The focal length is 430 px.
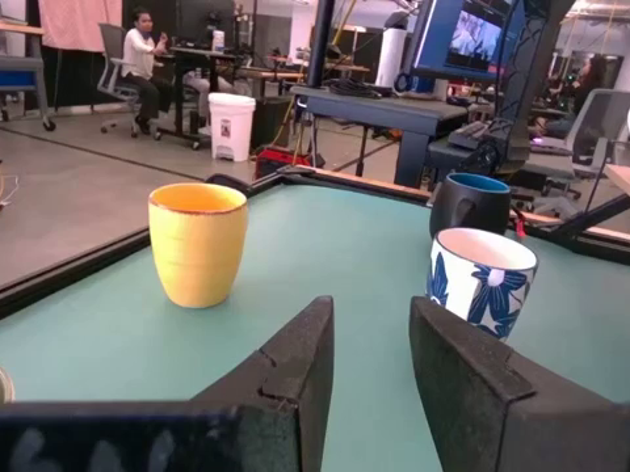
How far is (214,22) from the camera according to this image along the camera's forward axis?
4040 millimetres

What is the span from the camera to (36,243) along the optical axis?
6.985 feet

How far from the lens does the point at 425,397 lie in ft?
0.29

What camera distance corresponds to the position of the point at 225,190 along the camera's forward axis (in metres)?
0.43

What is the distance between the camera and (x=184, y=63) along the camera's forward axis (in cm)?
398.4

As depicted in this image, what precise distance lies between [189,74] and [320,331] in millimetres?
4400

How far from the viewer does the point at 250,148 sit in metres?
3.78

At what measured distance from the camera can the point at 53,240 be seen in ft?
7.09

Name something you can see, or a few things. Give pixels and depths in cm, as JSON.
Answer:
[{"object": "orange mug", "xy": [197, 243], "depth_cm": 37.4}, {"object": "blue-flowered mug", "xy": [482, 278], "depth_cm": 30.5}, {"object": "dark blue mug", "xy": [471, 202], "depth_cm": 45.6}]

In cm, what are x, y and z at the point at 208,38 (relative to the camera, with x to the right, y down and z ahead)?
(-100.9, -187.2, 407.4)

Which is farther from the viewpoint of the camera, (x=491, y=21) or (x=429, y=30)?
(x=491, y=21)

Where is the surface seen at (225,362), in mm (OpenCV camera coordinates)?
(-73, 103, 349)

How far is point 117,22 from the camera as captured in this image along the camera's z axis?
394.0 cm

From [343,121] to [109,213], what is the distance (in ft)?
6.04

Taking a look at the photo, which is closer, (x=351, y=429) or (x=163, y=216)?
(x=351, y=429)

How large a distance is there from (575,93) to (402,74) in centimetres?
325.4

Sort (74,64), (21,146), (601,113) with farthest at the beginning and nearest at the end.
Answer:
(74,64) → (21,146) → (601,113)

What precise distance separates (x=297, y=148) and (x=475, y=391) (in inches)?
129.38
